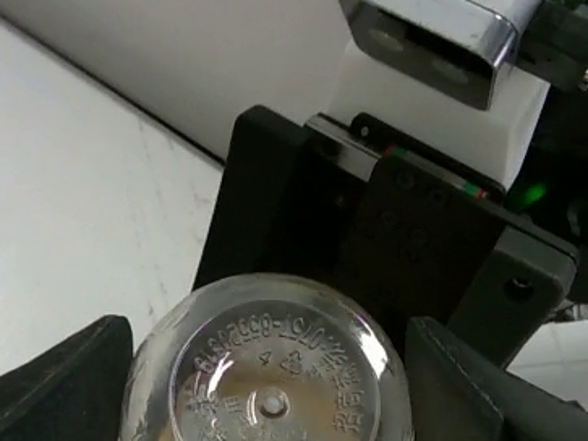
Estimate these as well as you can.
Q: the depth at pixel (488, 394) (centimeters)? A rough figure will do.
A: around 9 cm
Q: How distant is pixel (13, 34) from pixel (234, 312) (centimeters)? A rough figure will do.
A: around 60 cm
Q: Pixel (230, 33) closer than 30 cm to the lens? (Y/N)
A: N
